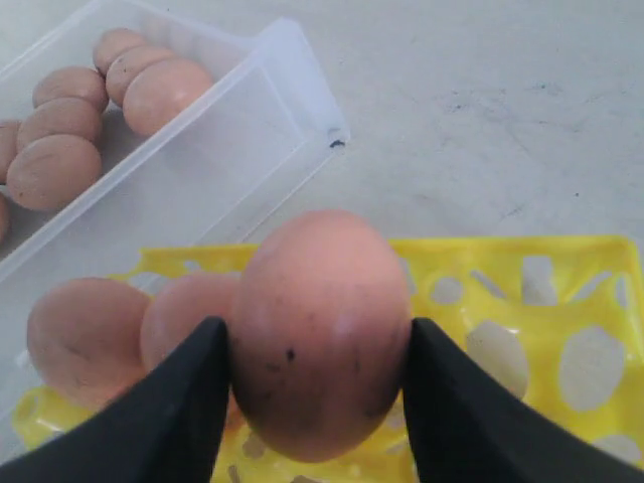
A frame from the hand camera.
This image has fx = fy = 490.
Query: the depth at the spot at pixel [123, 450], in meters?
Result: 0.066 m
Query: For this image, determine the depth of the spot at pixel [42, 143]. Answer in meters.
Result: 0.299 m
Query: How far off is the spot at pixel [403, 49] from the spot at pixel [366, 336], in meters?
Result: 0.251 m
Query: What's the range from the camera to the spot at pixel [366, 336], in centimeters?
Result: 9.5 cm
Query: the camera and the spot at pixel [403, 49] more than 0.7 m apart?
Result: no
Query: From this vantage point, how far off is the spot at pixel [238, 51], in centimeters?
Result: 24.0 cm
